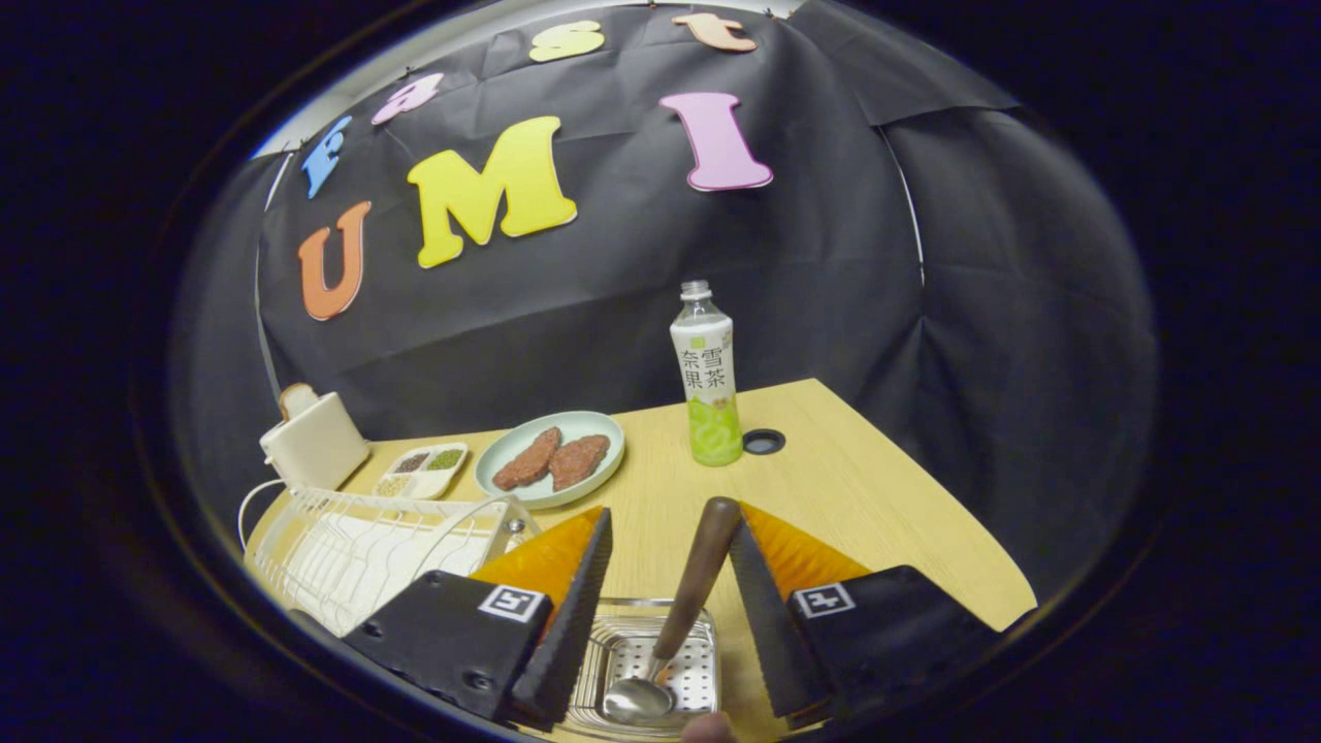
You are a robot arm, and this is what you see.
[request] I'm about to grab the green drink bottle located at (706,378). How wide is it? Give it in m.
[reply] Around 0.049 m
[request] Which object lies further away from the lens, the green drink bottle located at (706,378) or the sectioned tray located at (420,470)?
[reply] The sectioned tray
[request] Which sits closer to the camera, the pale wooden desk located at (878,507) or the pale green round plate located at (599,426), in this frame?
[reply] The pale wooden desk
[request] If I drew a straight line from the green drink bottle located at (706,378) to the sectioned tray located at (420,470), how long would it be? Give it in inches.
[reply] Around 17.8 in
